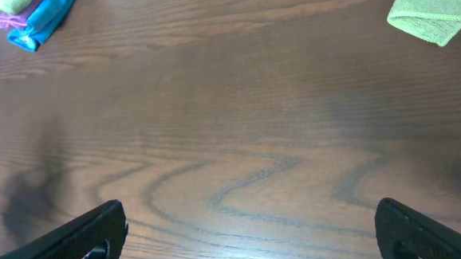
Relative to the jaws, the side-to-side position of the green cloth near column 435, row 6 is 19.2cm right.
Along where the gripper points, the separation between its tips and the green cloth near column 435, row 6 is 21.7cm.
